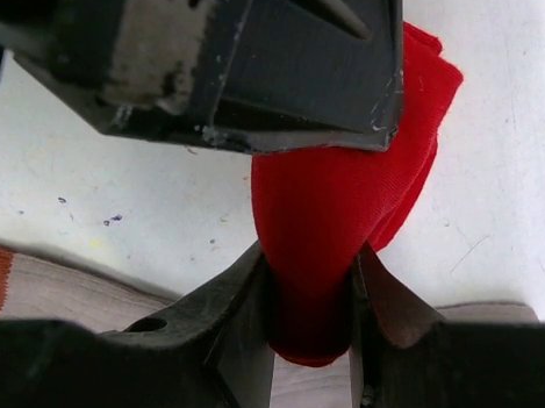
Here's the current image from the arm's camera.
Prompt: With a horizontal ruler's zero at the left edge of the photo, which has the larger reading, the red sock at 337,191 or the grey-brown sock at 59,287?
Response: the red sock

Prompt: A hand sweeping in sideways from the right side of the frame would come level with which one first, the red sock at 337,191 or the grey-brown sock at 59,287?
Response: the red sock

